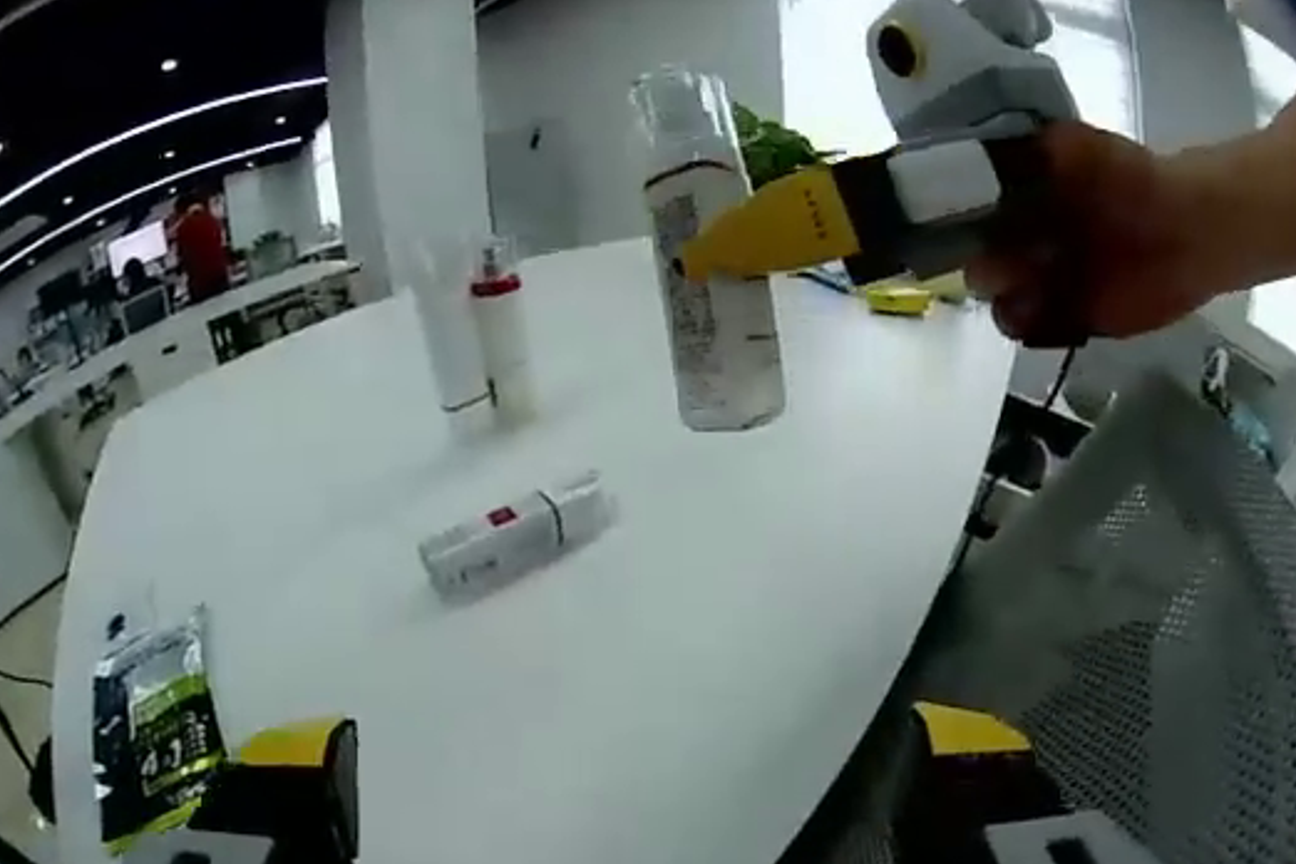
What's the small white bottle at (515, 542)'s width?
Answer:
4.1cm
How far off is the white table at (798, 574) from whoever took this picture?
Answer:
28.3cm
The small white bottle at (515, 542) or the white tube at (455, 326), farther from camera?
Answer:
The white tube
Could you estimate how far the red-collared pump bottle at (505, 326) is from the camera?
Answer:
40.1cm
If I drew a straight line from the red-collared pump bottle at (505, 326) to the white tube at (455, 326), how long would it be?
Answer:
4.1cm
